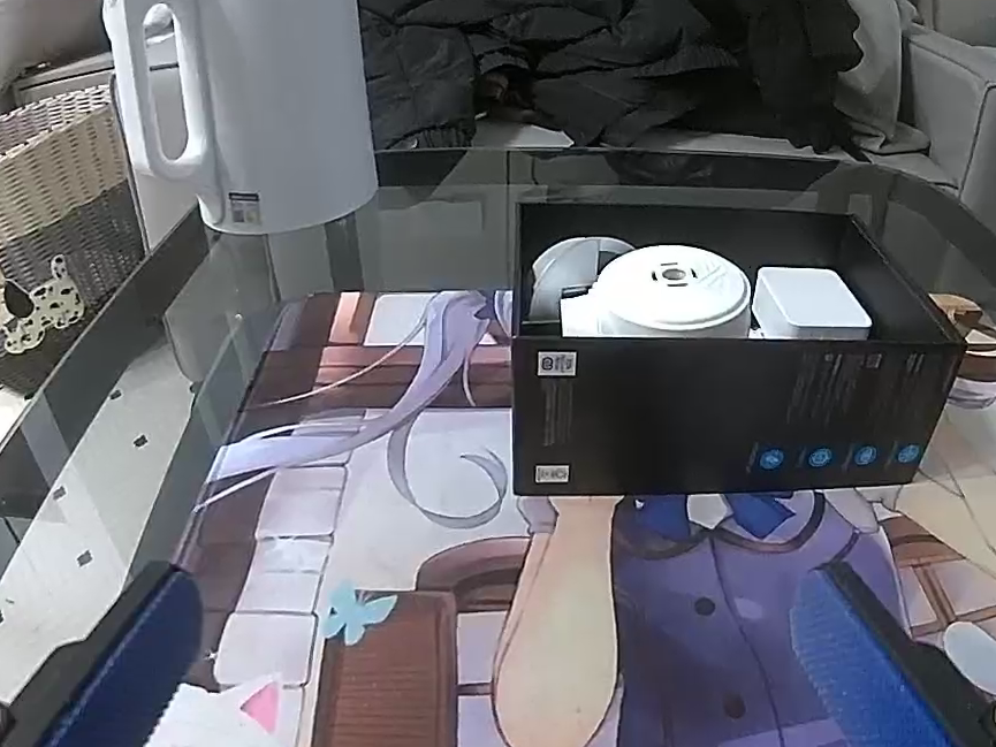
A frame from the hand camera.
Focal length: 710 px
Scanning the image right to left, which of the white round gadget or the white kettle would the arm reach last? Answer: The white kettle.
Sweeping across the image from its left edge, which of the white square block near [808, 305] or the white kettle would the gripper draw level with first? Answer: The white kettle.
If the true camera distance of the white kettle were mistakenly recorded as the distance of the white round gadget, would the recorded value for the white round gadget be too high or too low? Answer: Too high.
In a smallest-to-largest lineup, would putting the white round gadget before the white kettle be a mistake? Answer: No.
To crop the white round gadget out of the photo while keeping the white kettle, which edge should you trim from: top or bottom? Answer: Bottom.
Holding which one near the lens would still let the robot see more of the scene, the white round gadget or the white kettle? Answer: The white round gadget.
